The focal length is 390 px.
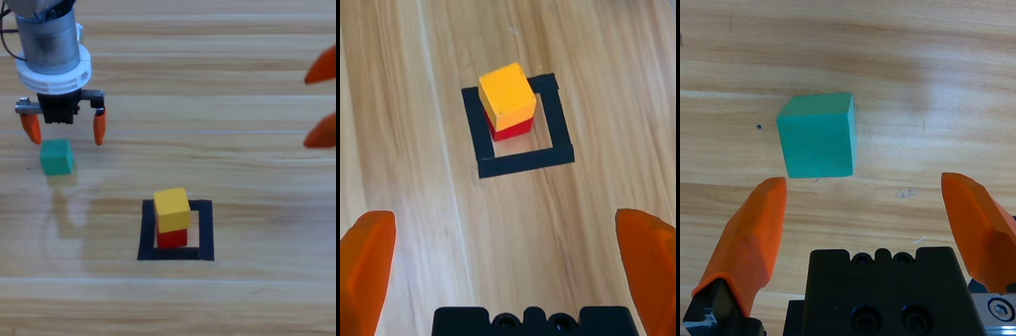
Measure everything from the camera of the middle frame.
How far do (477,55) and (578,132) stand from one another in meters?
0.139

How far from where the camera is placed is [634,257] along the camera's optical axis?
5.12 inches

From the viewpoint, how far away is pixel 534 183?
40.4 cm

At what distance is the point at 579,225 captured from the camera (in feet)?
1.297

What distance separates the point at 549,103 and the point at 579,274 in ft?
0.601

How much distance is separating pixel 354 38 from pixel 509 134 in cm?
20.7

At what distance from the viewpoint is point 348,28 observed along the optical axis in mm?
434

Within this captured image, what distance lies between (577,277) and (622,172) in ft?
0.394

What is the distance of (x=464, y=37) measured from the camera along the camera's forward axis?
440mm

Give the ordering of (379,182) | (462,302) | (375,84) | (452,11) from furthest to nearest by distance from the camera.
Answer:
1. (452,11)
2. (375,84)
3. (379,182)
4. (462,302)

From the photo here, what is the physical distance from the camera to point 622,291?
0.381 meters

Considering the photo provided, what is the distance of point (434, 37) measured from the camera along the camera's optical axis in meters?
0.438

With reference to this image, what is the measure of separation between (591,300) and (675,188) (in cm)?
14.8

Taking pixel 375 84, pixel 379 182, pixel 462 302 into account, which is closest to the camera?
pixel 462 302

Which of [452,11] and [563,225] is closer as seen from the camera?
[563,225]

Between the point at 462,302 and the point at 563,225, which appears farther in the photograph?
the point at 563,225

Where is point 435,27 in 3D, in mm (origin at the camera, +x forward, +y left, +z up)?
(441, 81, 157)

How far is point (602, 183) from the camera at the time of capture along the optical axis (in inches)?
16.05

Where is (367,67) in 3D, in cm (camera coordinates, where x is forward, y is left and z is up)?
(42.4, 15.4, 11.0)

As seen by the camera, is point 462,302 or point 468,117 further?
point 468,117

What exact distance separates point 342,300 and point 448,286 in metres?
0.292

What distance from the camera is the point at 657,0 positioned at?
466mm

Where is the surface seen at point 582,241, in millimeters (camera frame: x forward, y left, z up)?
(391, -76, -75)
